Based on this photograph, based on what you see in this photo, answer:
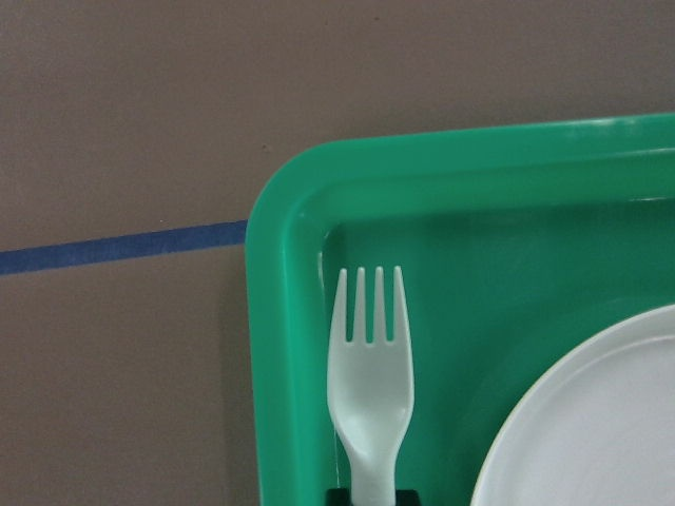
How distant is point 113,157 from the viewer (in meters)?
0.208

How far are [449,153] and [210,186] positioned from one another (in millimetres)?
99

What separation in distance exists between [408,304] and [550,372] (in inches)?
2.19

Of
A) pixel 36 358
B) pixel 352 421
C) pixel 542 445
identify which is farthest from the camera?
pixel 36 358

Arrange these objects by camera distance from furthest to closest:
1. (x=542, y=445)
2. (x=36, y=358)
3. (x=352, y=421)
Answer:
(x=36, y=358) > (x=542, y=445) > (x=352, y=421)

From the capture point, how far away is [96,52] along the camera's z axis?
210 millimetres

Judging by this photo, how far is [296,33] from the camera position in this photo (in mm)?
206

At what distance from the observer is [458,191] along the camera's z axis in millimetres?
179

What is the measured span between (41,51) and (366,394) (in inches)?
7.86

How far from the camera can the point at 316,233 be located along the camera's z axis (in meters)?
0.190

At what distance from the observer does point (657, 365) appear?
7.10 inches

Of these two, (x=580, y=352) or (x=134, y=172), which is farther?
(x=134, y=172)

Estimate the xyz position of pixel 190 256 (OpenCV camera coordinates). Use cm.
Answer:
(-6.1, 0.1, 20.4)

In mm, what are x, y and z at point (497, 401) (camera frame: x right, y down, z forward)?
(62, 57, 190)

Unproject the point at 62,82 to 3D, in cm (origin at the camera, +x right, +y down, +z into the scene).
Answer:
(-11.9, -7.4, 21.0)

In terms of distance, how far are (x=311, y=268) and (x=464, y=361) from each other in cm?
7.0

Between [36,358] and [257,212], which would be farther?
[36,358]

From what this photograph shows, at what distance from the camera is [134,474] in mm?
200

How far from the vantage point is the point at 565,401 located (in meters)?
0.180

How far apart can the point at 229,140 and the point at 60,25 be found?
0.092 meters

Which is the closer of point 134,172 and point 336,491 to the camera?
point 336,491

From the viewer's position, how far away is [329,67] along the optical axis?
20.4 centimetres

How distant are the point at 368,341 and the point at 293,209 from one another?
5.3cm
